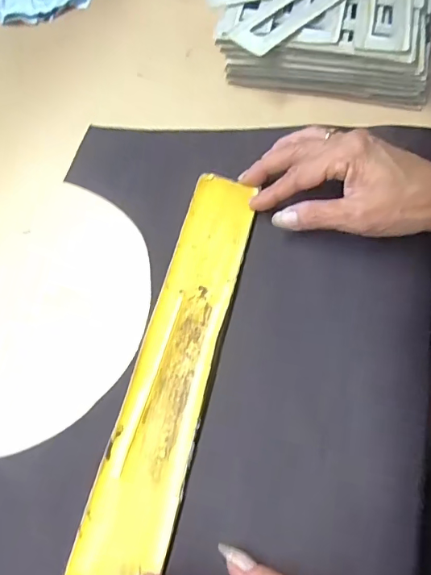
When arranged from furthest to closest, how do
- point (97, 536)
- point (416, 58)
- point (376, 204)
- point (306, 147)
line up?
1. point (416, 58)
2. point (306, 147)
3. point (376, 204)
4. point (97, 536)

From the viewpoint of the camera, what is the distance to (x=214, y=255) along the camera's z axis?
313 millimetres

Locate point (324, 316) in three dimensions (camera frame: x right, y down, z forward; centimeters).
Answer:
(7.9, 2.1, 33.4)

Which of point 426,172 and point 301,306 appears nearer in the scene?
point 426,172

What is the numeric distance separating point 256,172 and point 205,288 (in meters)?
0.096

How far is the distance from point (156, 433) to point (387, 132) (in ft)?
0.960

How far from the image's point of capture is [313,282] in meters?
0.332

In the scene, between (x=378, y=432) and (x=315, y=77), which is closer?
(x=378, y=432)

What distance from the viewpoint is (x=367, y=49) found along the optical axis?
355mm

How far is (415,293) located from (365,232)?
6.4cm

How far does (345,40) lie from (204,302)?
0.782ft

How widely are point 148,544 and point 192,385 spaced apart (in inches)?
3.37

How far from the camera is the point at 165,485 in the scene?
0.243 meters

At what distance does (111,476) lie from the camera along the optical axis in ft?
0.805

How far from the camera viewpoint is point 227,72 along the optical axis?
0.390m

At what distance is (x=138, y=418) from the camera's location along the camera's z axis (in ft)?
0.857

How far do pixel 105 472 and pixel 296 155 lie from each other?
0.236m

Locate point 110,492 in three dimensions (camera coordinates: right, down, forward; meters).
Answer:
(-0.057, 0.111, 0.242)

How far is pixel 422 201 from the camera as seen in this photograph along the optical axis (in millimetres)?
279

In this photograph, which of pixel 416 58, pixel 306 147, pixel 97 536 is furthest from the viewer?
pixel 416 58

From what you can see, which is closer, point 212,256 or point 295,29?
point 212,256

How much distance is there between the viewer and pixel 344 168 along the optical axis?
28.9cm

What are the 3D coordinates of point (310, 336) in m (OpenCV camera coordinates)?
(0.070, 0.036, 0.337)
